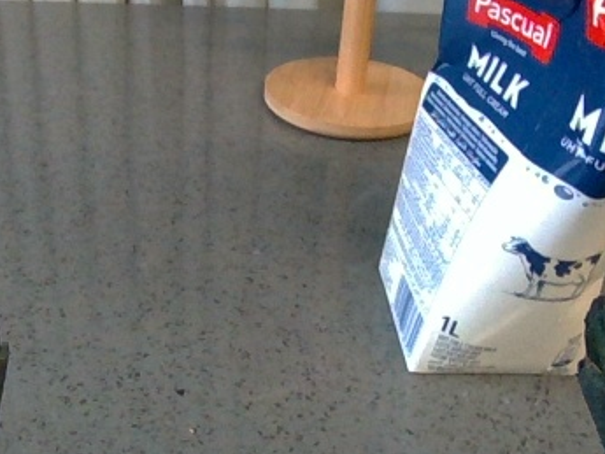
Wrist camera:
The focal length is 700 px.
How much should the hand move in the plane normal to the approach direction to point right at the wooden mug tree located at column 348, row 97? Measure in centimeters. Shift 8.8cm right and 14.7cm down.
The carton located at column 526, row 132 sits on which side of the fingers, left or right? Confirmed: right.
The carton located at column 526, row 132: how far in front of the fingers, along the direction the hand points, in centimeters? It's 13.6cm.
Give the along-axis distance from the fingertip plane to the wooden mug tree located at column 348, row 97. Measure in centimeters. 39.1cm.
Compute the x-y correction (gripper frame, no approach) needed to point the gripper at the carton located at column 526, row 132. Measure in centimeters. Shift 9.8cm right and 4.2cm down.
